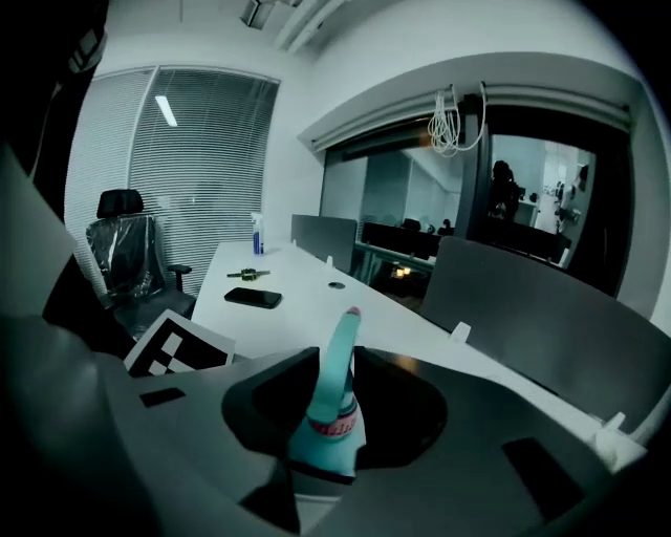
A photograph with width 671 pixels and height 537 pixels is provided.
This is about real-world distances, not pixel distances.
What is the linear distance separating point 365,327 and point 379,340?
52 mm

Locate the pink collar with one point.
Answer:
(330, 424)

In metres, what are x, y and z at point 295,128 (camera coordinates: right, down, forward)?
(-0.384, -1.351, 1.182)

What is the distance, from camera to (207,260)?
1.22 m

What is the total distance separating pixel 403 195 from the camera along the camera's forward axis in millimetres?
1166

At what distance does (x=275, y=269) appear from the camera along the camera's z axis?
71.0cm

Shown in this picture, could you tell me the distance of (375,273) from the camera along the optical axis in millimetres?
1605

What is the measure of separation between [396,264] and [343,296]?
1.05 meters

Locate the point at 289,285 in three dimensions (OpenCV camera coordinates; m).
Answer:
(-0.168, 0.053, 0.569)

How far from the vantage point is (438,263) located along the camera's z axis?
0.37m

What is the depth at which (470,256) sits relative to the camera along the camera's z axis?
30.4cm

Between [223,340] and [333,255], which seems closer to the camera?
[223,340]

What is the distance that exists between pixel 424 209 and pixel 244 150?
5.108ft

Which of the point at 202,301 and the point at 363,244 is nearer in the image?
the point at 202,301

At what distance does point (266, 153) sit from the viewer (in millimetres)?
1164

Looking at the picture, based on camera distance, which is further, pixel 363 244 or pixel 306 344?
pixel 363 244

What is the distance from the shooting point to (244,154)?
108.4 centimetres

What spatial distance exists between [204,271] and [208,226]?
41.8 cm
